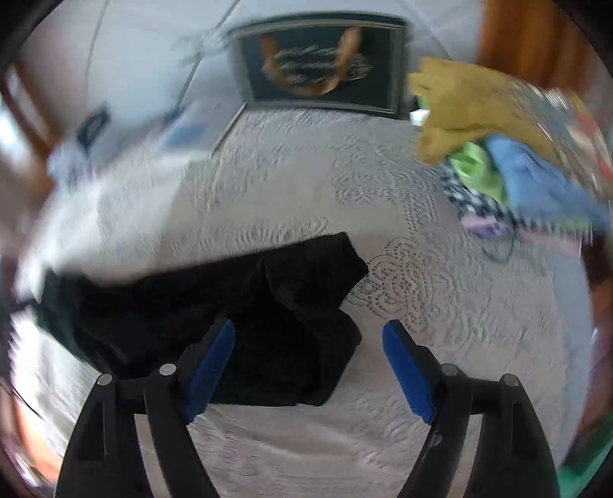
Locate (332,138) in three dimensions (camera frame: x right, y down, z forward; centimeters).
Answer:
(3.7, -15.8, 31.4)

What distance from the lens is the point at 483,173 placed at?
0.138 metres

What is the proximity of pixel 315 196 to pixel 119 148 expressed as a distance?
24.05 inches

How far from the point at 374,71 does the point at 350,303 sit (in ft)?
1.058

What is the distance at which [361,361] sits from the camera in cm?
18.0

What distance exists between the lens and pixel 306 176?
285 mm

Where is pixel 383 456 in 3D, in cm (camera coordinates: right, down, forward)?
(6.5, 17.3, 13.4)

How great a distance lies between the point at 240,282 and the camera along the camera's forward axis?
21.9 cm

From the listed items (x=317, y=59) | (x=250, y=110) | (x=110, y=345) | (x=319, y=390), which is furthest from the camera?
(x=250, y=110)

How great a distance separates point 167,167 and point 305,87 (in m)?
0.273

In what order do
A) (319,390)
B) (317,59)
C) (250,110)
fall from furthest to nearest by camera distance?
(250,110), (317,59), (319,390)

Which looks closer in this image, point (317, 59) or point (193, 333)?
point (193, 333)

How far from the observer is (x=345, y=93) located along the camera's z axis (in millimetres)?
315

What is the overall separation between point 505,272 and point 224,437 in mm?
328

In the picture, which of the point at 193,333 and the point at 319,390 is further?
the point at 193,333

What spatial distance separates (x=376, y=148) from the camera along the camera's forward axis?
294 millimetres

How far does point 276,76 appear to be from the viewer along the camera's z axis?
1.011 feet

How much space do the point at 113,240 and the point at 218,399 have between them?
0.312 m

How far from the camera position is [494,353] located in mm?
154

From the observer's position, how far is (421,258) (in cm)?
21.4

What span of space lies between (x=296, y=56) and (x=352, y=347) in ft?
1.269

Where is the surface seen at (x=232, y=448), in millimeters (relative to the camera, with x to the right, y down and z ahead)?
(-69, 183, 153)

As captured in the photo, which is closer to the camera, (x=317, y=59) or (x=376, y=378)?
(x=376, y=378)
